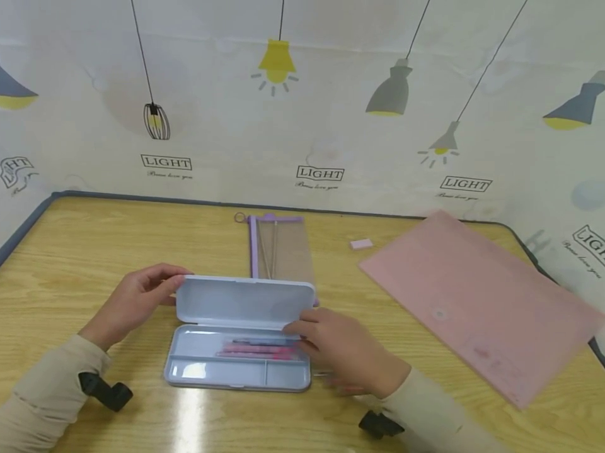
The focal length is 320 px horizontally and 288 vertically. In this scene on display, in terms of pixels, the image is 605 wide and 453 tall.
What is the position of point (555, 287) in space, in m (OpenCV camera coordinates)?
(0.432, 0.117, 0.590)

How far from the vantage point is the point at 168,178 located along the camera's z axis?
607 millimetres

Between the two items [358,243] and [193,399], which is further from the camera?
[358,243]

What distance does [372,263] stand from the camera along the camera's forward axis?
2.001 feet

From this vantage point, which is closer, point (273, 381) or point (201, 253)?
point (273, 381)

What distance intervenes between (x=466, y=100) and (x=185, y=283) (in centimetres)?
53.9

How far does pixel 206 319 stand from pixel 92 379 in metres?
0.164

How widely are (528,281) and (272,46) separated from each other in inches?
23.82

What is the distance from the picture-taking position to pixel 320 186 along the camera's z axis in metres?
0.642

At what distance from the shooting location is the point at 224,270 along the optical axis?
1.810ft

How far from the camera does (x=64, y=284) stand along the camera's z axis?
19.28 inches

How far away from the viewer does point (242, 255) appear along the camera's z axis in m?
0.582

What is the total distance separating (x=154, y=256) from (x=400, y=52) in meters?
0.540

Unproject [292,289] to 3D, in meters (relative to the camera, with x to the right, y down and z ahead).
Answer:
(-0.015, 0.101, 0.457)

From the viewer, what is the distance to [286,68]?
0.461m

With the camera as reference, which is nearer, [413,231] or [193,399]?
[193,399]

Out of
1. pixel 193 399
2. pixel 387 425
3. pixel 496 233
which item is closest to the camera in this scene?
pixel 387 425

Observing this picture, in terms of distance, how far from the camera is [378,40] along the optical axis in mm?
447

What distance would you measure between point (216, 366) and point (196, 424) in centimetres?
7.5

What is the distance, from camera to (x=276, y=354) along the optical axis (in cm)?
45.5

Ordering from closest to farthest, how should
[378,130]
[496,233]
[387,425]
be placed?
[387,425] < [378,130] < [496,233]

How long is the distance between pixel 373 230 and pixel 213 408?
1.497ft

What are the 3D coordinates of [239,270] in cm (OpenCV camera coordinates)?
(-11.3, 8.7, 55.7)
